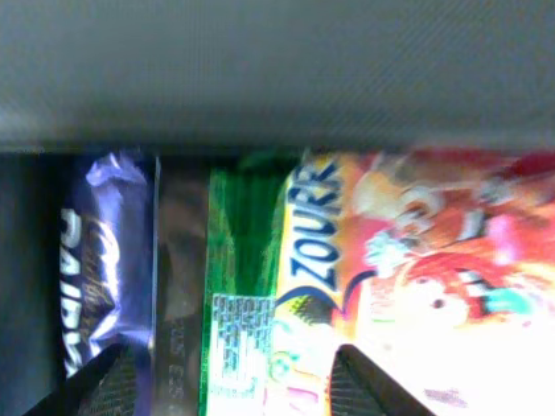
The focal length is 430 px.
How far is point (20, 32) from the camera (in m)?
0.07
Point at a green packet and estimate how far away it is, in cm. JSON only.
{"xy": [246, 305], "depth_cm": 10.5}
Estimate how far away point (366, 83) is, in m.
0.07
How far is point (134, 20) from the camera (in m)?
0.07
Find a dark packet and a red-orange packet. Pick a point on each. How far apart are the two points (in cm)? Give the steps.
Dark packet: pixel (177, 305), depth ~ 10.1 cm
Red-orange packet: pixel (464, 280), depth ~ 10.3 cm
Gap in the image plane ~ 6.9 cm
Depth gap = 10.3 - 10.1 = 0.2 cm
Straight-line distance = sqrt(gap in the image plane**2 + depth gap**2) = sqrt(6.9**2 + 0.2**2) = 6.9 cm
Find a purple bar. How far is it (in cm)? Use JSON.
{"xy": [101, 267], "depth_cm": 10.2}
